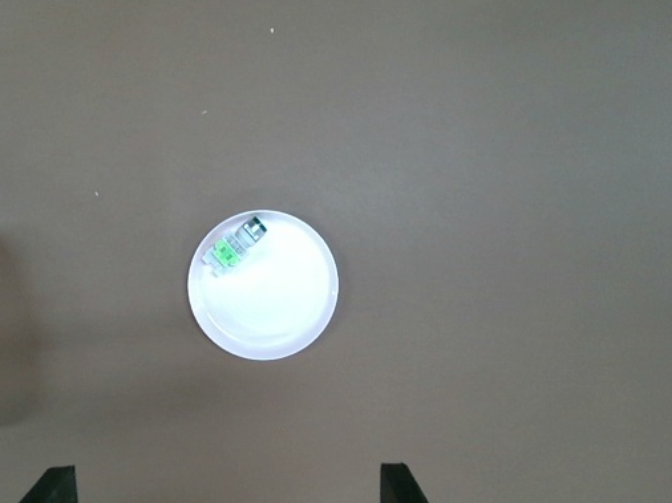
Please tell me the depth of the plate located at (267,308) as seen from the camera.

64.5 centimeters.

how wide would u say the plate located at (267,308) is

18.5 centimeters.

